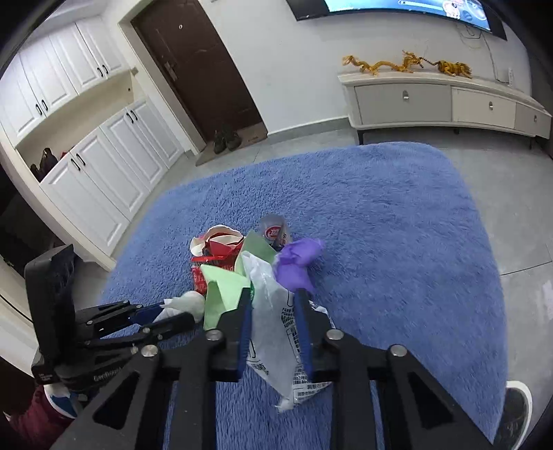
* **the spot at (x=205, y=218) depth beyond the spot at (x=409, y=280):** 16.3 centimetres
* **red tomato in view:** No
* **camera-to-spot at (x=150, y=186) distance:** 169.3 centimetres
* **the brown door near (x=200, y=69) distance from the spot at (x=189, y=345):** 231.8 centimetres
